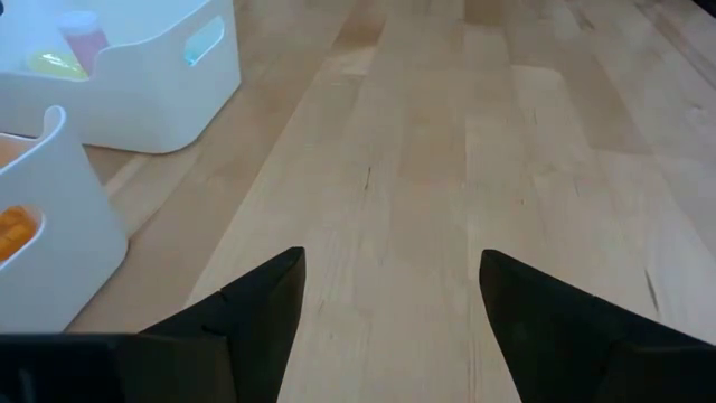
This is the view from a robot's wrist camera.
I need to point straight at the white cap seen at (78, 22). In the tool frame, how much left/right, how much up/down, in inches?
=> Left by 8.1 inches, up by 3.5 inches
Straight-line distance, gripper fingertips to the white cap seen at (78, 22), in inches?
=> 11.3 inches
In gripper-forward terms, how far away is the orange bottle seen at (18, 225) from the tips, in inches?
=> 2.3 inches
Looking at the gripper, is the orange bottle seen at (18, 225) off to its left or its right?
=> Left
